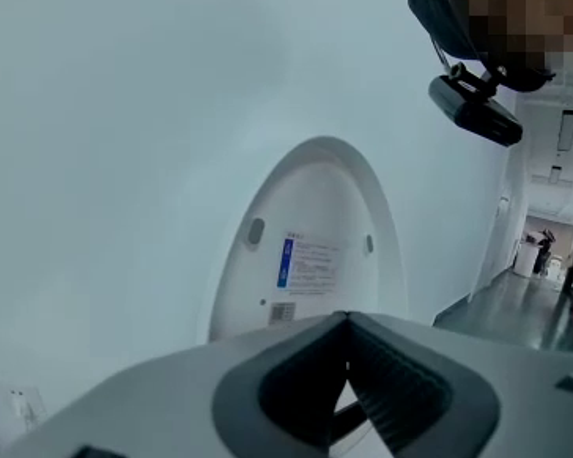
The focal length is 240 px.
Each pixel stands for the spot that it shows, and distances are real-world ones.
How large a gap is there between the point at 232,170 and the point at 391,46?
0.515m

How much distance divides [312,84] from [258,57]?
11.1 cm

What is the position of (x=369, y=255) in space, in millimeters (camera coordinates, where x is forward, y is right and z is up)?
(493, 175, -61)

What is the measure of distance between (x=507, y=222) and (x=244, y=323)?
3.358 metres

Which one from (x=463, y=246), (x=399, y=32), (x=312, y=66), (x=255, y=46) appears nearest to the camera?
(x=255, y=46)

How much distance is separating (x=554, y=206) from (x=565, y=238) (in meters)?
0.796

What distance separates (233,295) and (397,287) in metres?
0.344

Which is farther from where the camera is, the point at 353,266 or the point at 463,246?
the point at 463,246

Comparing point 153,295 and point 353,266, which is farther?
point 353,266

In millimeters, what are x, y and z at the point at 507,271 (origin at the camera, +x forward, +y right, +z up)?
(3233, 3978, -944)

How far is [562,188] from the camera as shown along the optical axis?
293.3cm

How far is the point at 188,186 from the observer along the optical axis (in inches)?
12.62

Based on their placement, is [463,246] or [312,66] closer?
[312,66]

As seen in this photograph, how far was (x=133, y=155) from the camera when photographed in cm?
27.7

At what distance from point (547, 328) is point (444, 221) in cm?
220.0

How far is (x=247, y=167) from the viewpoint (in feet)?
1.181

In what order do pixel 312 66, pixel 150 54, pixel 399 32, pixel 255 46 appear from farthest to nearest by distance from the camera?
1. pixel 399 32
2. pixel 312 66
3. pixel 255 46
4. pixel 150 54

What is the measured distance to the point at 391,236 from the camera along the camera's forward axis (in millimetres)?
477

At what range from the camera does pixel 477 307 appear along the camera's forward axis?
1744 millimetres

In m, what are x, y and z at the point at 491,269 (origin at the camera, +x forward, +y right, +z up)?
(2.158, 2.357, -0.569)

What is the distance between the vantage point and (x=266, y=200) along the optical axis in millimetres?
360

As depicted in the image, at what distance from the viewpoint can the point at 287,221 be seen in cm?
38.5

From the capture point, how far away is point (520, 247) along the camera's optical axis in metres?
3.617
